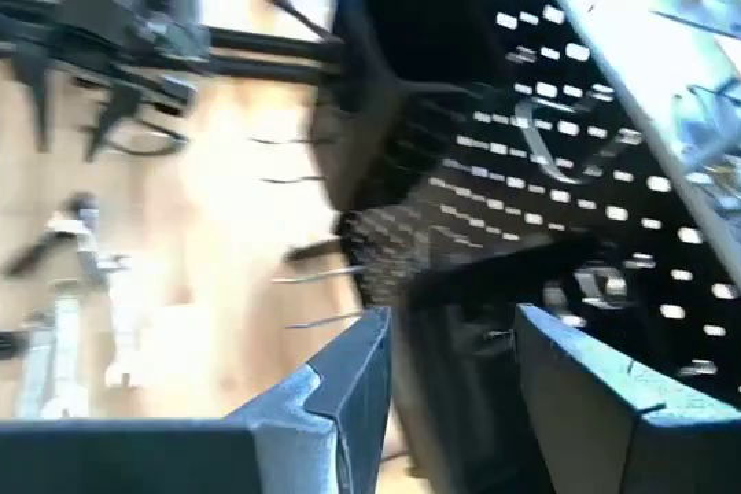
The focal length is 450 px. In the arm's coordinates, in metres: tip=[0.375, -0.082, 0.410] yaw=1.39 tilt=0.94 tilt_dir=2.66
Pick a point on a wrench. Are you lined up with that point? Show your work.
Wrench: at (124, 375)
Going straight down, the gripper lands at: (268, 460)
Gap right in the picture ≈ -0.149 m
Gap up in the picture ≈ 0.068 m
Picture right, in the arm's axes = (cos(yaw), sin(yaw)) = (cos(1.39), sin(1.39)) = (0.180, 0.984)
Picture up, in the arm's axes = (-sin(yaw), cos(yaw)) = (-0.984, 0.180)
Move = gap right * picture right + gap up * picture up = -0.149 * (0.180, 0.984) + 0.068 * (-0.984, 0.180) = (-0.094, -0.134) m
Target = tip + move = (0.375, -0.082) + (-0.094, -0.134) = (0.281, -0.216) m
Length of the move = sqrt((-0.094)^2 + (-0.134)^2) = 0.164 m
Lined up (within 0.02 m)? 0.164 >= 0.02, so no
